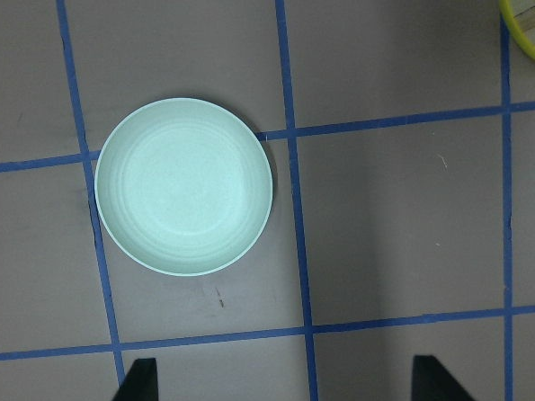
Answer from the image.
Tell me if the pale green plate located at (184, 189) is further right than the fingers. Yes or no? no
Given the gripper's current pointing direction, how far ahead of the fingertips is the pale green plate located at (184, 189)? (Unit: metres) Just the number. 0.335
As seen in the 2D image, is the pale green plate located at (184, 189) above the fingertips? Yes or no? yes
